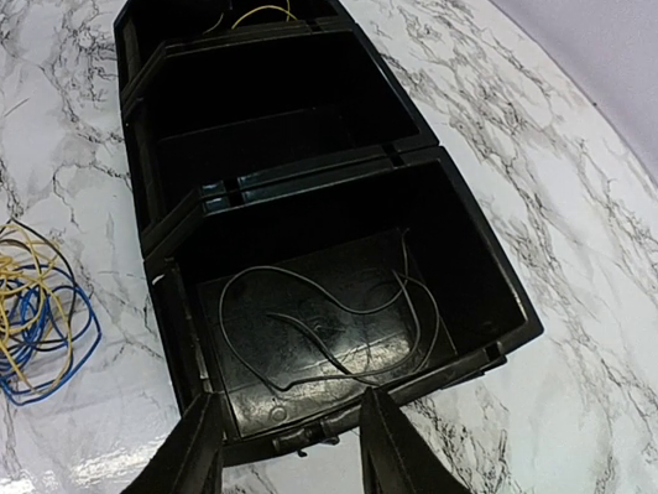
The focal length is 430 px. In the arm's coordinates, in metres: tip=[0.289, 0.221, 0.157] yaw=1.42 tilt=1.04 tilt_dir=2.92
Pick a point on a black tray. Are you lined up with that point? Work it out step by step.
Black tray: pixel (330, 225)
Going straight down, the gripper lands at: (271, 425)
Offset right in the picture ≈ 0.037 m
Offset up in the picture ≈ 0.115 m
Picture right, in the arm's axes = (cos(yaw), sin(yaw)) = (cos(1.42), sin(1.42)) = (0.150, 0.989)
Picture up, in the arm's axes = (-sin(yaw), cos(yaw)) = (-0.989, 0.150)
Move = offset right × picture right + offset up × picture up = 0.037 × (0.150, 0.989) + 0.115 × (-0.989, 0.150) = (-0.108, 0.054) m
Goal = tip + move = (0.289, 0.221) + (-0.108, 0.054) = (0.181, 0.275) m
Length of the move = √((-0.108)² + 0.054²) = 0.121 m
Lined up (within 0.02 m)? 0.121 ≥ 0.02, so no
